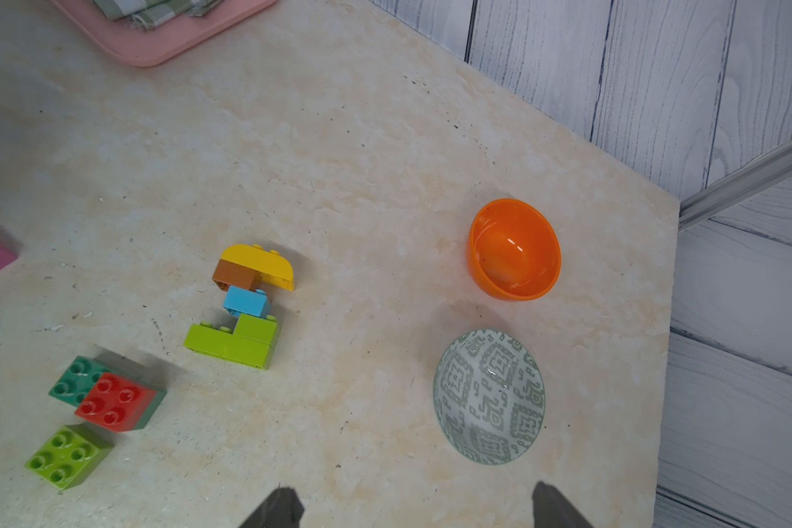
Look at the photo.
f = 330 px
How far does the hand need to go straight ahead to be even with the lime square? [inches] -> approximately 4.1 in
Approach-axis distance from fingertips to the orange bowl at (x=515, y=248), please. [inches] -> approximately 12.2 in
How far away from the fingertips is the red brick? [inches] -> approximately 10.6 in
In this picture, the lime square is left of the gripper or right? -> left
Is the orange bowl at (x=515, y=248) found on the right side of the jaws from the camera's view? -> yes
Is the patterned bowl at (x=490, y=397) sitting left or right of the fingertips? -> right
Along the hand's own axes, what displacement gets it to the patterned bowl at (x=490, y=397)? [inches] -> right 2.9 in, down 5.7 in, forward 8.2 in
